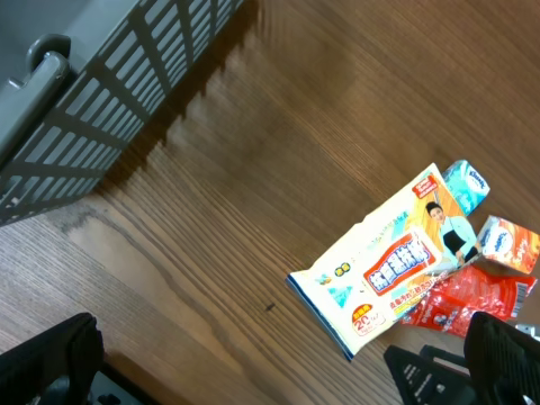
**Question:** To group a napkin with the teal pack, which side of the photo, left or right, should it be placed on?
**Answer:** right

**Question:** Suppose I mirror this picture across its vertical axis. Would the grey basket at (44, 167) then appear on the right or left?
**Answer:** right

**Question:** Which half of the frame is the worse place to drop a tool that must not touch the teal pack, left or right?
**Answer:** right

